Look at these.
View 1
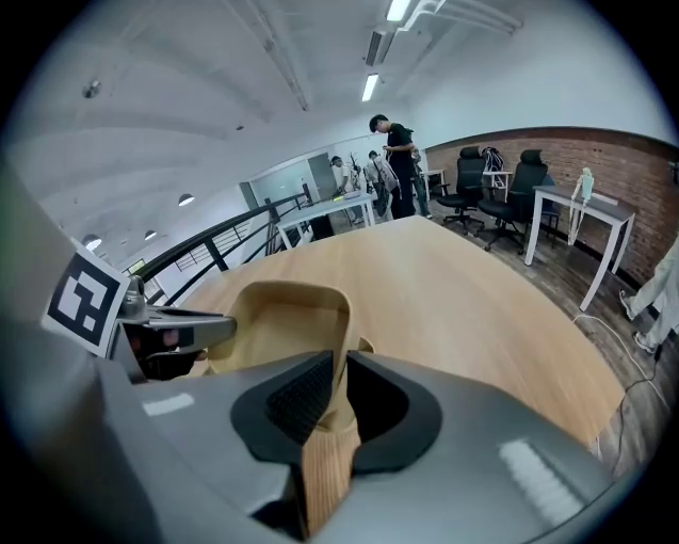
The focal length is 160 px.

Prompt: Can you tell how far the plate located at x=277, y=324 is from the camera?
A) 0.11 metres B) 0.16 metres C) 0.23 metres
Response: B

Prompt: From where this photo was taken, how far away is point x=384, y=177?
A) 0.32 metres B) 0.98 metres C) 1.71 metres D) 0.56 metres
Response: C

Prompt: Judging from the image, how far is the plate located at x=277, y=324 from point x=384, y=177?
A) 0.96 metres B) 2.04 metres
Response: B

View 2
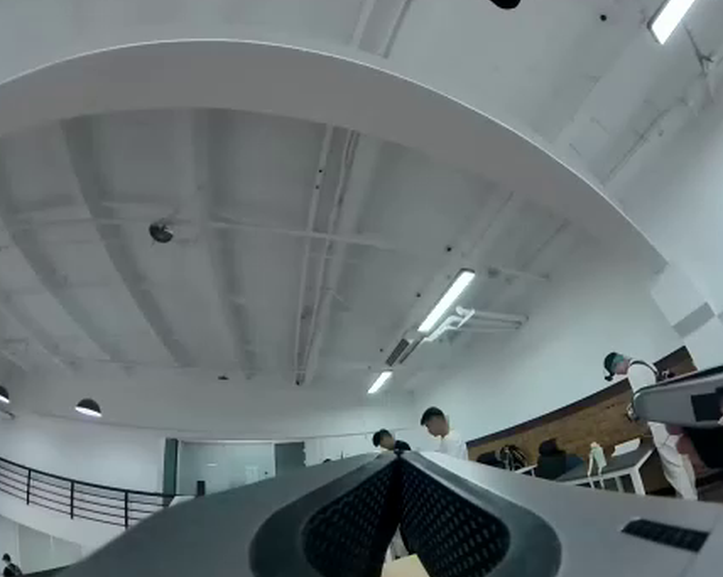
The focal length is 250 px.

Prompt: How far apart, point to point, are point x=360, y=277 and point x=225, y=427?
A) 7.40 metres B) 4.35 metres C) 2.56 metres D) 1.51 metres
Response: B

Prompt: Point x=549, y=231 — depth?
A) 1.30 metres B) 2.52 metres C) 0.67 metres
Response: B

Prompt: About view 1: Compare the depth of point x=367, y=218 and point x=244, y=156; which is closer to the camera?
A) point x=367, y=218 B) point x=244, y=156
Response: A

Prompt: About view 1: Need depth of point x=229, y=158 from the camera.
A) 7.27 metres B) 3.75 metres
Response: B

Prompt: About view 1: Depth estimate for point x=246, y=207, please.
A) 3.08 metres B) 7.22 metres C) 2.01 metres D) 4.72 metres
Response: D

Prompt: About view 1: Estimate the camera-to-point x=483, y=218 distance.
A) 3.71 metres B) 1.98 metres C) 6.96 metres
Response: B

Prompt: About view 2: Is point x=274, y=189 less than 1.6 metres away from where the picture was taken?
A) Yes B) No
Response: B

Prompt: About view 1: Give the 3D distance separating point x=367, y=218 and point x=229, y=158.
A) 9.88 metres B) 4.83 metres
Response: B

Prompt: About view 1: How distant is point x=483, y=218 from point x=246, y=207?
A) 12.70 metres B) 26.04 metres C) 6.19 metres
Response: C

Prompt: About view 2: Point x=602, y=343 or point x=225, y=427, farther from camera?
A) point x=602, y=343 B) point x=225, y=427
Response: B

